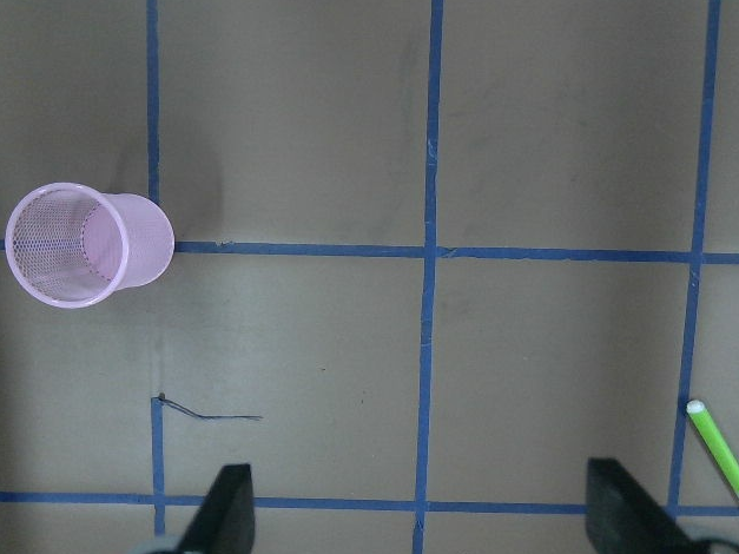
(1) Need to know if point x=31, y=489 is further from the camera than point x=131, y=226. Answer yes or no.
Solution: yes
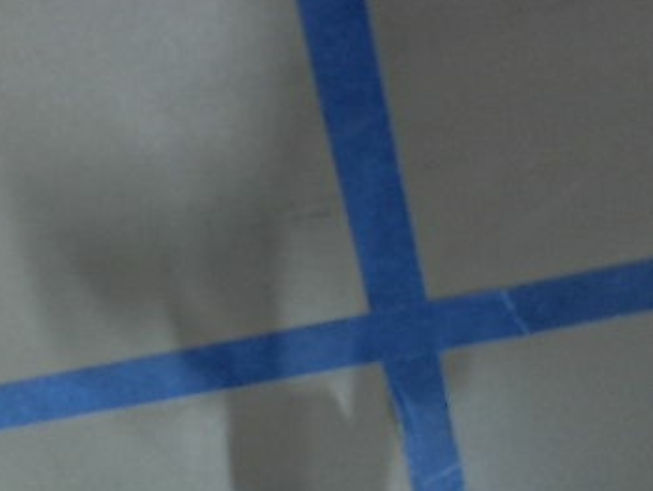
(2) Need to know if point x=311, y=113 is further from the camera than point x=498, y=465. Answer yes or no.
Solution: no
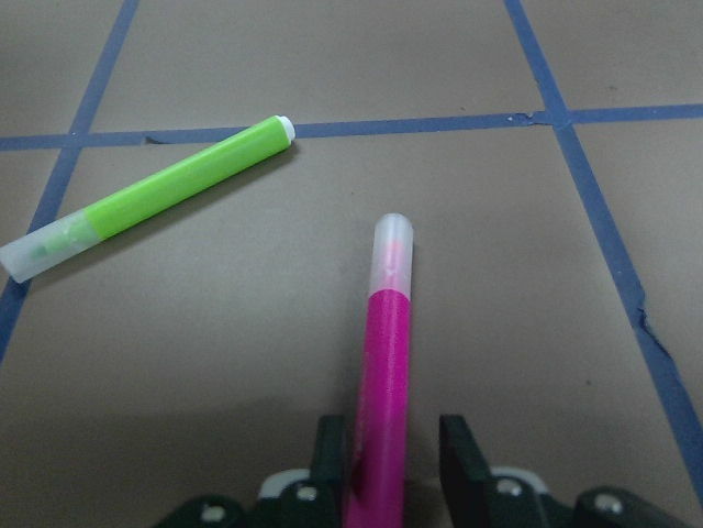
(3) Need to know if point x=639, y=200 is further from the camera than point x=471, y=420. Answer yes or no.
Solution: yes
